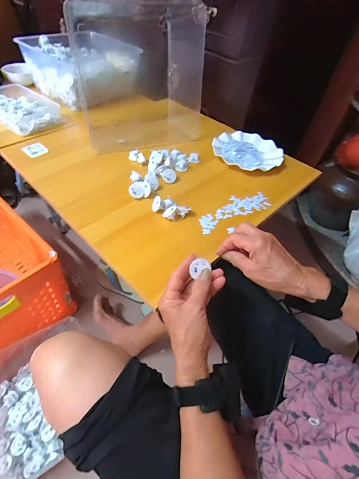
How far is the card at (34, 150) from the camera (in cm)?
69.7
